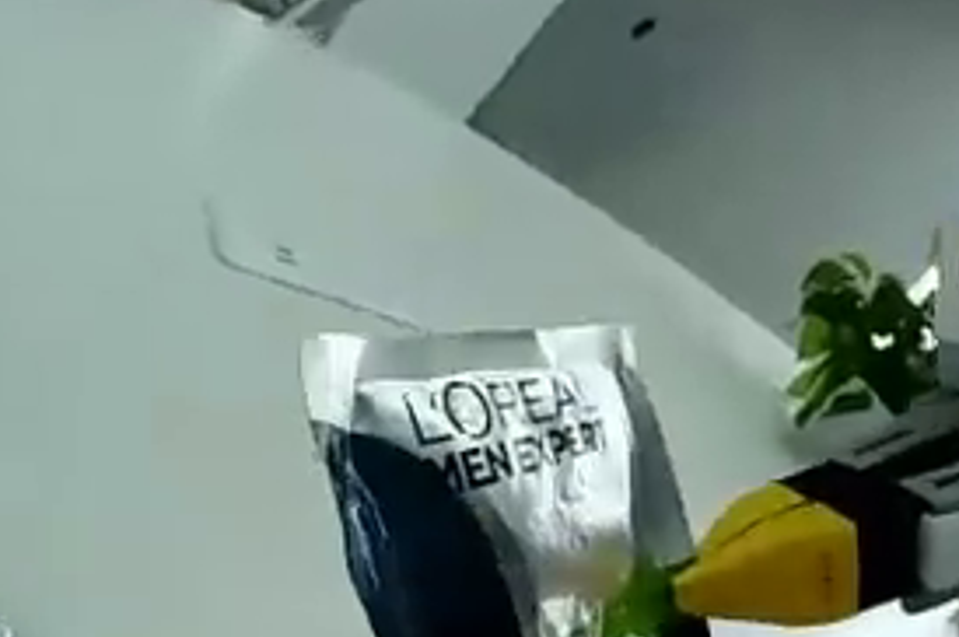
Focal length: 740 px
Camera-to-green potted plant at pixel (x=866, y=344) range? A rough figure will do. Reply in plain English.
Roughly 878 mm from the viewpoint.
